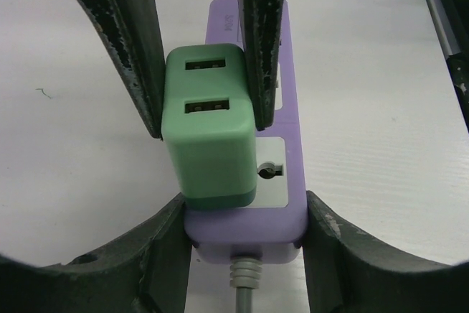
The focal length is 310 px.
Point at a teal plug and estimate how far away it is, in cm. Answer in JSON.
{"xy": [208, 125], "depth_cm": 8.2}
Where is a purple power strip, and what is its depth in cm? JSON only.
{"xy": [259, 232], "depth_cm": 11.3}
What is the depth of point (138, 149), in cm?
20.4
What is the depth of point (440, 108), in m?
0.226
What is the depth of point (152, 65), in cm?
8.0
